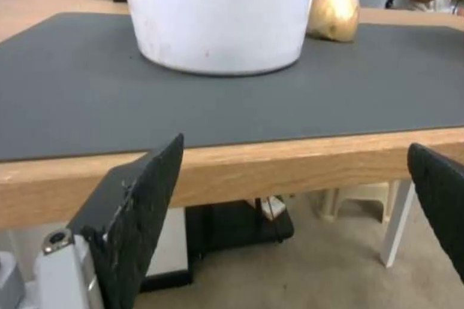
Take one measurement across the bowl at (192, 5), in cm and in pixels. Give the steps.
Actual span ≈ 18.9 cm
Endpoints: (128, 5), (310, 5)
Span in the image = 310 − 128 = 182 px
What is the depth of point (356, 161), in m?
0.21
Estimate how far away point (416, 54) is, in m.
0.44
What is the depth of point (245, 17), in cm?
26.7
